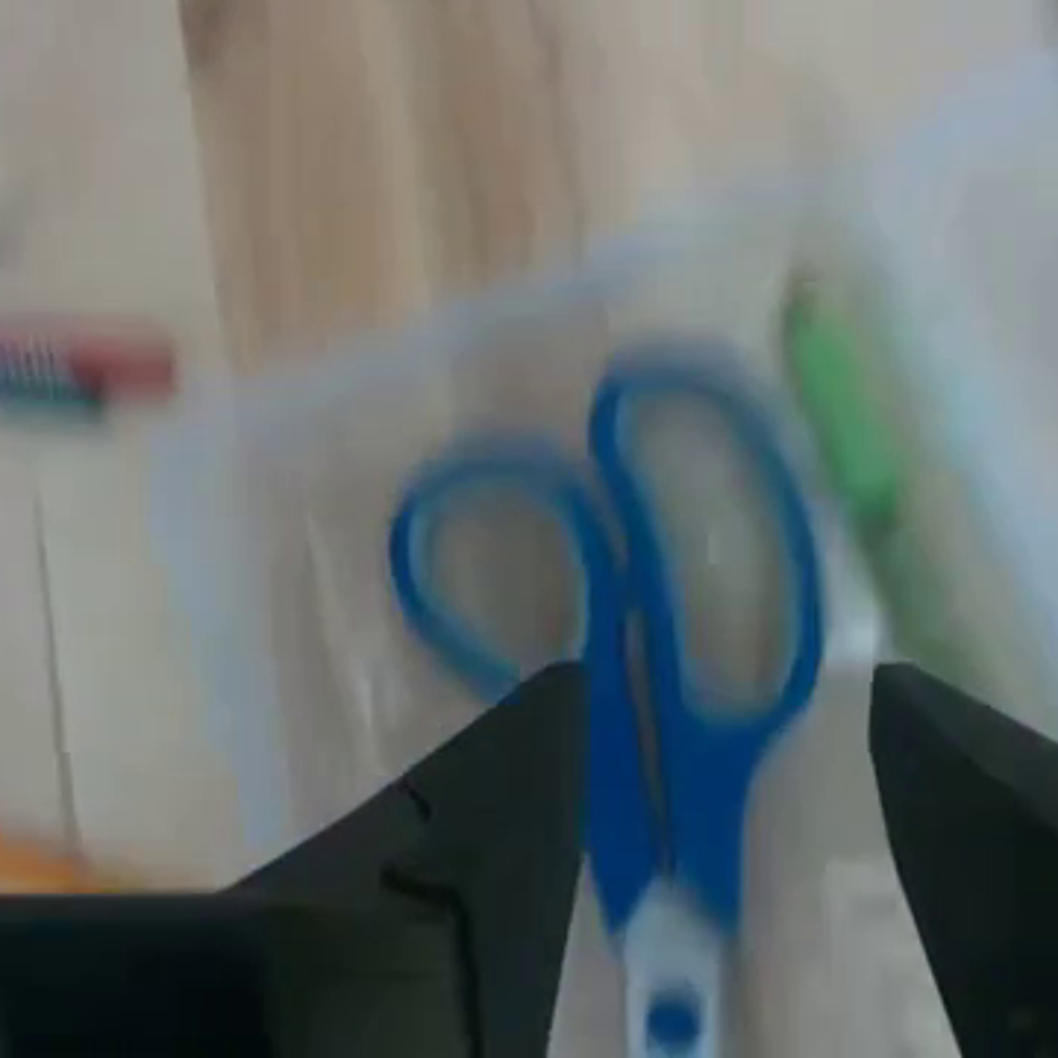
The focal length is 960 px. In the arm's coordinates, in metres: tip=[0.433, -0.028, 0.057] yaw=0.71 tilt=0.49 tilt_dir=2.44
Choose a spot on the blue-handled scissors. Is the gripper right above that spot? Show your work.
Blue-handled scissors: pixel (636, 636)
Spot straight below the gripper: (730, 683)
Gap right in the picture ≈ -0.018 m
Gap up in the picture ≈ 0.009 m
Picture right, in the arm's axes = (cos(yaw), sin(yaw)) = (cos(0.71), sin(0.71)) = (0.758, 0.652)
Picture up, in the arm's axes = (-sin(yaw), cos(yaw)) = (-0.652, 0.758)
Move = gap right · picture right + gap up · picture up = -0.018 · (0.758, 0.652) + 0.009 · (-0.652, 0.758) = (-0.020, -0.005) m
New position = tip + move = (0.433, -0.028) + (-0.020, -0.005) = (0.413, -0.033) m
Distance to move = √((-0.020)² + (-0.005)²) = 0.021 m
Lined up (within 0.02 m)? 0.021 ≥ 0.02, so no
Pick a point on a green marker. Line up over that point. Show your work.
Green marker: pixel (853, 442)
Spot straight below the gripper: (730, 683)
Gap right in the picture ≈ 0.024 m
Gap up in the picture ≈ 0.044 m
Picture right, in the arm's axes = (cos(yaw), sin(yaw)) = (cos(0.71), sin(0.71)) = (0.758, 0.652)
Picture up, in the arm's axes = (-sin(yaw), cos(yaw)) = (-0.652, 0.758)
Move = gap right · picture right + gap up · picture up = 0.024 · (0.758, 0.652) + 0.044 · (-0.652, 0.758) = (-0.010, 0.049) m
New position = tip + move = (0.433, -0.028) + (-0.010, 0.049) = (0.423, 0.021) m
Distance to move = √((-0.010)² + 0.049²) = 0.050 m
Lined up already (within 0.02 m)? 0.050 ≥ 0.02, so no
